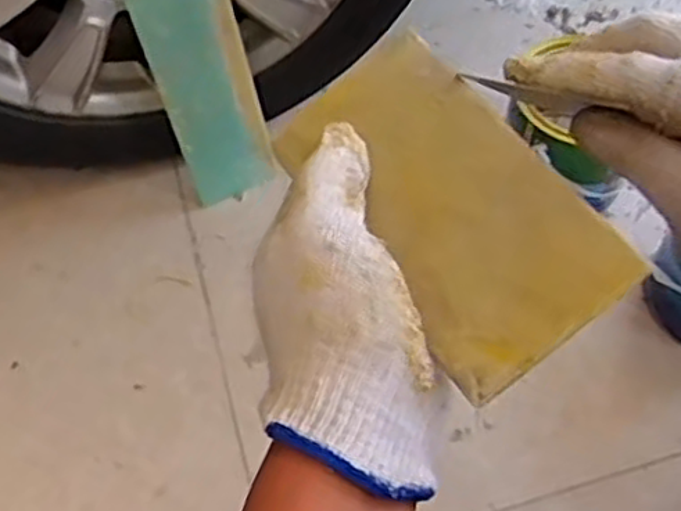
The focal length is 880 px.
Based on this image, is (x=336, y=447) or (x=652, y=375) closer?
(x=336, y=447)

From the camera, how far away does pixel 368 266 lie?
1.094 ft

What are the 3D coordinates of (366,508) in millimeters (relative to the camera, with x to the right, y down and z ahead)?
(10, 91, 317)

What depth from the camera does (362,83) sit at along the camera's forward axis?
403mm

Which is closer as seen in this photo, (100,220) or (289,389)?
(289,389)

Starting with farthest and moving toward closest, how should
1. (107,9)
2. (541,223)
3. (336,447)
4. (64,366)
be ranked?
(64,366)
(107,9)
(541,223)
(336,447)

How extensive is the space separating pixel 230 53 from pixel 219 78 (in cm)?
2.9

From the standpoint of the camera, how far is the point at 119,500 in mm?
893

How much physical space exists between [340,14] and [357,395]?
763 millimetres

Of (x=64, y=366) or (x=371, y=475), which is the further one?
(x=64, y=366)

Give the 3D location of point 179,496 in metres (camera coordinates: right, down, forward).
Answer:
(-0.160, 0.241, 0.887)

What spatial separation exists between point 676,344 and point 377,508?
73.4 centimetres

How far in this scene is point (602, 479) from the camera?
0.89 meters

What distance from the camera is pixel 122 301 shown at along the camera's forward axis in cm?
99.2

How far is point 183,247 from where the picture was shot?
101.0 cm

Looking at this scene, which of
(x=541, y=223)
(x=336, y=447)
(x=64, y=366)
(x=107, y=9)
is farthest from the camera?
(x=64, y=366)

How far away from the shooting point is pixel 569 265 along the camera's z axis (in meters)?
0.33

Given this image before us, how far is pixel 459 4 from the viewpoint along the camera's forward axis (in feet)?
4.05

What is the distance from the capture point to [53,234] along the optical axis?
102.5 centimetres

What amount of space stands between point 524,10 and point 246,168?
0.48 meters

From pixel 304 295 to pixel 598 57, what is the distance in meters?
0.18

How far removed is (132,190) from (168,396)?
10.28 inches

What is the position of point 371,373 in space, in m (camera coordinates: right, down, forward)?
(0.011, 0.043, 0.324)
